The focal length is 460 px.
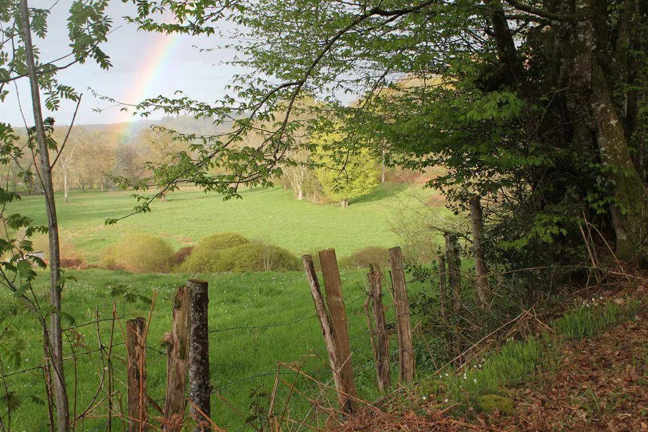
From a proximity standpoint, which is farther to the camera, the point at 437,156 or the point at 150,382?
the point at 437,156

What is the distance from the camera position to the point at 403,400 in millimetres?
3987

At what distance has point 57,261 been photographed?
259 centimetres

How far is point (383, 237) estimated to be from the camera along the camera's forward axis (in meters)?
36.0

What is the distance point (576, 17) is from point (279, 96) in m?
4.86

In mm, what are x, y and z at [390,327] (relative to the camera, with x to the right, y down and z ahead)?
(801, 1340, 5558)

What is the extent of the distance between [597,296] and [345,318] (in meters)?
4.56

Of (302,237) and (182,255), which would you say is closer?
(182,255)

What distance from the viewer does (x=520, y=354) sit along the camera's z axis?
491cm

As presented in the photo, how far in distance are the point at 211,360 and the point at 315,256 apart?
71.2ft

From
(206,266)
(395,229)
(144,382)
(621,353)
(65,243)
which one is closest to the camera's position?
(144,382)

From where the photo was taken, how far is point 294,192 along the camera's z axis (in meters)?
58.7

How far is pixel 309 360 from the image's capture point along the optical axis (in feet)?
25.7

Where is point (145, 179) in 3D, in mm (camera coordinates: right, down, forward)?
(-2261, -466, 5901)

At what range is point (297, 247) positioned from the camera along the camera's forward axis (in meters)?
36.5

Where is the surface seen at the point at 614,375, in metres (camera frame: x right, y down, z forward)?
(2.73, 1.50, 4.34)

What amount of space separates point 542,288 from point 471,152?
2.63 metres

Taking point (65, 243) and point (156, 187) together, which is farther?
point (65, 243)

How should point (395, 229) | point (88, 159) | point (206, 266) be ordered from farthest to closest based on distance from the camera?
point (88, 159)
point (206, 266)
point (395, 229)

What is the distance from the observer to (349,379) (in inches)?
158

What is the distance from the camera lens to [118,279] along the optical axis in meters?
16.3

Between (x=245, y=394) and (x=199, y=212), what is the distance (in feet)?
155

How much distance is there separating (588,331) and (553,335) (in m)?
0.45
